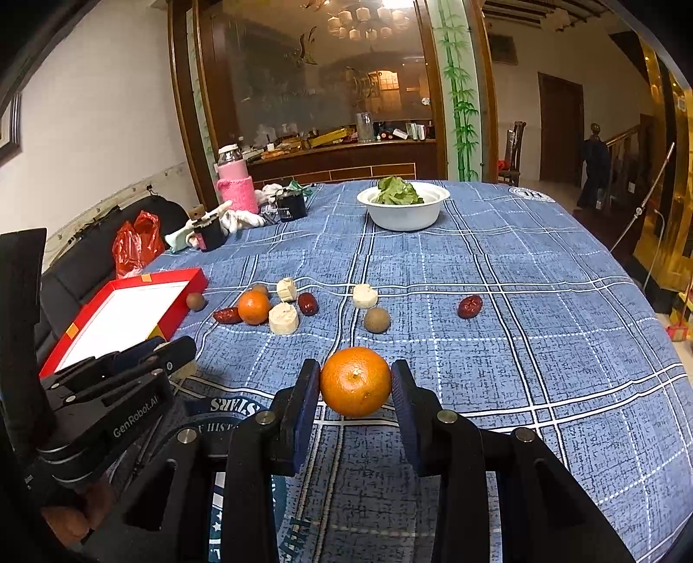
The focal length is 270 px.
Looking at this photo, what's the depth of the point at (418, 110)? 104.0 centimeters
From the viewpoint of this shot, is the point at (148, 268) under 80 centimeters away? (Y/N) Y
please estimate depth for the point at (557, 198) 271.0 centimeters
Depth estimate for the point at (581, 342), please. 17.5 centimeters
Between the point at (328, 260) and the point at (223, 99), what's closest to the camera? the point at (328, 260)
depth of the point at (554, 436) 12.2 centimeters
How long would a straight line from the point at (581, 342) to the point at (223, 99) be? 185.3 centimeters
